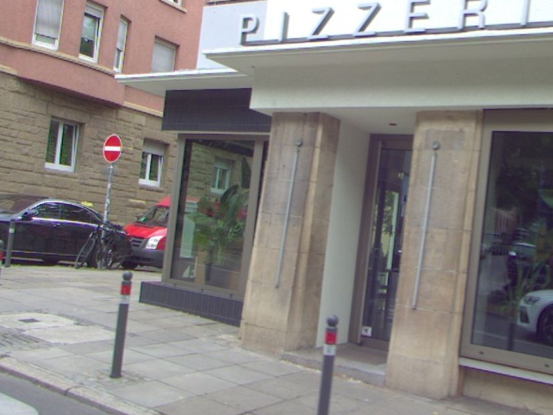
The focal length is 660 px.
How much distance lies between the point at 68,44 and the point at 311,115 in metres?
16.8

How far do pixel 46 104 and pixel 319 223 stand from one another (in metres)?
17.2

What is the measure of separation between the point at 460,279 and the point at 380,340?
269 cm

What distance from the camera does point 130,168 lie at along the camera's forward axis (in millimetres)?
25083

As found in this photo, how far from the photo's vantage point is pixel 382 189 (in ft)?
27.1

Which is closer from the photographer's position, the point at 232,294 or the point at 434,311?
the point at 434,311

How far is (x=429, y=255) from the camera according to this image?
620cm

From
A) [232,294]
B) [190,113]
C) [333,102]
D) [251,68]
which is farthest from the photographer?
[190,113]

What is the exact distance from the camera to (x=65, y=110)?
2287cm

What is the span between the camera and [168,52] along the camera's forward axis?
26.6 m

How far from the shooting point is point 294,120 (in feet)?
24.3

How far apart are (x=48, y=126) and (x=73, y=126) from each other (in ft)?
4.30

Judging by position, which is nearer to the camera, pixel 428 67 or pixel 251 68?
pixel 428 67

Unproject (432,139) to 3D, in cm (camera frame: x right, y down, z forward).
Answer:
(152, -63, 634)

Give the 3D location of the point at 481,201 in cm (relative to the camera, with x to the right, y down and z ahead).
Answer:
(192, -5, 603)

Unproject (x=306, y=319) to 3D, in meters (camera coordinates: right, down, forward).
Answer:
(0.34, 1.17, 7.18)

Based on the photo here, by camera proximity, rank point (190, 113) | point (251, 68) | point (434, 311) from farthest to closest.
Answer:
point (190, 113) → point (251, 68) → point (434, 311)

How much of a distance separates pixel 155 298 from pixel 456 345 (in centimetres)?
475

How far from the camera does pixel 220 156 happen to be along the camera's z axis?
1025 inches

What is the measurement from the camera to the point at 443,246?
20.1 feet

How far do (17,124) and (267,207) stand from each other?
16337 millimetres

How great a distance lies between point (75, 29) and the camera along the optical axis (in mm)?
22129

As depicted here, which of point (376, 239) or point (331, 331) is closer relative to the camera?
point (331, 331)
